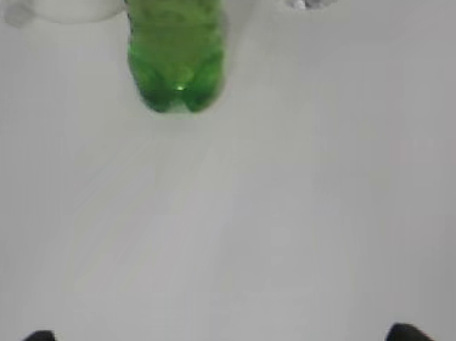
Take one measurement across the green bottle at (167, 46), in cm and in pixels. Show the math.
Physical size: about 5.6 cm
Opposite edges: (129, 46), (223, 46)
Size in pixels = 223 - 129 = 94 px
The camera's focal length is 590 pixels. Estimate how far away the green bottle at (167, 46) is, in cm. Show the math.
Depth = focal length * physical size / size in pixels = 590 * 5.6 / 94 = 35.1 cm
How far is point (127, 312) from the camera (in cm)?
30.1
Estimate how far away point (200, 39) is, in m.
0.351
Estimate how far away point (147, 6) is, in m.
0.332
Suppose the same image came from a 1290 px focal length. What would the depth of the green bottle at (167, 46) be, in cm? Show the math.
Depth = focal length * physical size / size in pixels = 1290 * 5.6 / 94 = 76.9 cm
